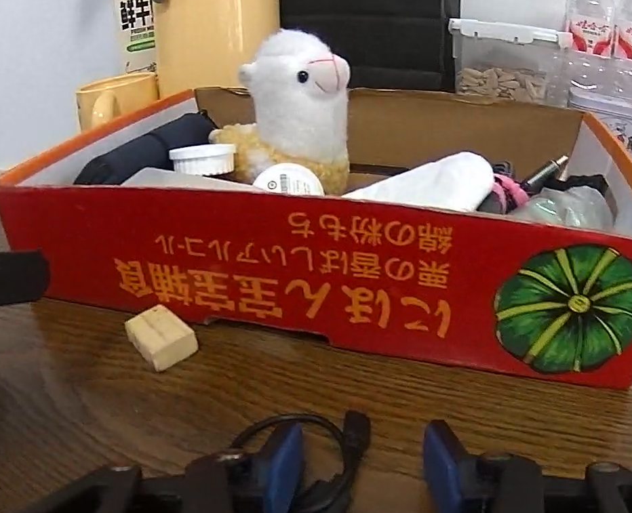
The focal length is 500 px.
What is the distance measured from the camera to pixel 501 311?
0.571ft

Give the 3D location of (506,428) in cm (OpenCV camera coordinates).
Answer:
(6.9, 6.2, 16.6)

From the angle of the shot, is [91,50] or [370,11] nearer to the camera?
[370,11]

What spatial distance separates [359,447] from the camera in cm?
16.0

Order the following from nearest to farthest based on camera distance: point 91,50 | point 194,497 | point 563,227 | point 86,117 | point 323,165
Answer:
point 194,497 < point 563,227 < point 323,165 < point 86,117 < point 91,50

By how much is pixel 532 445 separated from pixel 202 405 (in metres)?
0.12

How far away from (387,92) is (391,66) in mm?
197

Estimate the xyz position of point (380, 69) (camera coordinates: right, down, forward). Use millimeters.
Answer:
(69, -216, 550)

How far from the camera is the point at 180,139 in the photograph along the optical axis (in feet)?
1.03

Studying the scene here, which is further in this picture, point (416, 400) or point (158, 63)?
point (158, 63)

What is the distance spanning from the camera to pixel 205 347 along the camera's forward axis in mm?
217

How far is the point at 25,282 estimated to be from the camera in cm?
16.1

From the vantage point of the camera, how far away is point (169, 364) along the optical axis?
0.674 feet

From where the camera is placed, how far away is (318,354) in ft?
0.69

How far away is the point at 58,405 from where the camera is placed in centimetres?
18.8

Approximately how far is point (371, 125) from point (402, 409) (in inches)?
10.38

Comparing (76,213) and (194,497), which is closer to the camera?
(194,497)

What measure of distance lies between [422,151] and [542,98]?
7.54 inches

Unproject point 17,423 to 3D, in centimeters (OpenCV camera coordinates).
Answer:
(-12.8, 6.6, 17.8)

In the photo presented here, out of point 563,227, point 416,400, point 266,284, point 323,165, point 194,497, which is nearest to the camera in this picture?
point 194,497

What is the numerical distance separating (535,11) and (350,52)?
0.24 m

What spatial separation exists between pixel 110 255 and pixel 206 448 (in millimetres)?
106

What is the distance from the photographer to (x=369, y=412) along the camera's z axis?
17.8 cm
